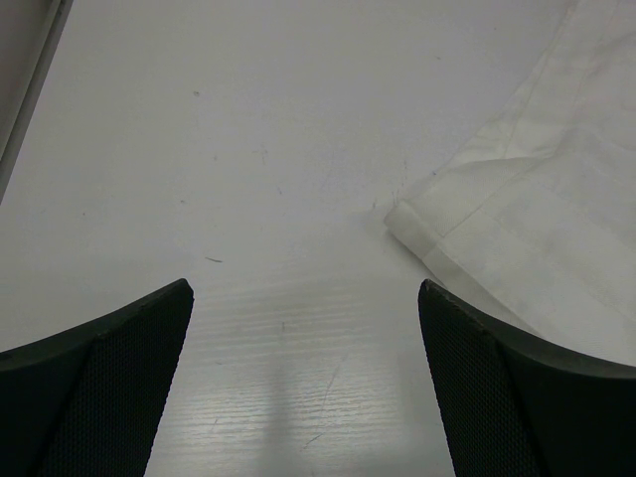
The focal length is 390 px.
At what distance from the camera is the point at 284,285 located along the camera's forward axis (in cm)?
24.2

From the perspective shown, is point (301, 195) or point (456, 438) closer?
point (456, 438)

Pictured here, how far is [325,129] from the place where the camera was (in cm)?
29.9

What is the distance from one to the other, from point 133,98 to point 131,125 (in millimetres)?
33

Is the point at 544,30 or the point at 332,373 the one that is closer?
the point at 332,373

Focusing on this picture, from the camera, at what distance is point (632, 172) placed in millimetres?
249

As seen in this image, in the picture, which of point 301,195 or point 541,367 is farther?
point 301,195

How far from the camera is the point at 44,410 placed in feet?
0.227

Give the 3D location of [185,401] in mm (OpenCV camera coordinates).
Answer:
(-74, 89, 215)

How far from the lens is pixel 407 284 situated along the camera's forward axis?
23.4cm

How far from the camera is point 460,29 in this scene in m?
0.338

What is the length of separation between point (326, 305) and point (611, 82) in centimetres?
27.1

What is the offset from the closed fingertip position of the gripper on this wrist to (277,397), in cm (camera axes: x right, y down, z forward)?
(-1.6, 6.8, 6.2)

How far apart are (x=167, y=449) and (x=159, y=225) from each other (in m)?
0.144

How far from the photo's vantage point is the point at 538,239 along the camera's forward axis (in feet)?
0.770

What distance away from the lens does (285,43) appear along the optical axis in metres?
0.355

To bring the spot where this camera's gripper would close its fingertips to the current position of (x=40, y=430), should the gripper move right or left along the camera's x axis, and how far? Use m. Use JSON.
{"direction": "left", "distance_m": 0.043}

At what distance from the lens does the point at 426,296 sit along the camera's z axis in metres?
0.136

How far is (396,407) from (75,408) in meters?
0.163

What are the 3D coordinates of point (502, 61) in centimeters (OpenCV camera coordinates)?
(14.9, -14.7, 31.3)

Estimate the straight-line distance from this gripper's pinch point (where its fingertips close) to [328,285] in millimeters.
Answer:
91

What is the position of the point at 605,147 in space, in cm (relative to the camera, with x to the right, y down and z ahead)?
(19.4, -6.4, 26.1)

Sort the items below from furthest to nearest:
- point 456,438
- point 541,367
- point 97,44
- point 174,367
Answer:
point 97,44 → point 174,367 → point 456,438 → point 541,367

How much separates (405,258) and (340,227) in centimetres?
4.7

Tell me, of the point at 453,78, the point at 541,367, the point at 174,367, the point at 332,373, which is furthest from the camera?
the point at 453,78

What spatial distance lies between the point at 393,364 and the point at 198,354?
0.368 feet

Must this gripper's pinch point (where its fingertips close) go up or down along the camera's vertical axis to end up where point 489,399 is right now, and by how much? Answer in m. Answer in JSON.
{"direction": "down", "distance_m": 0.018}
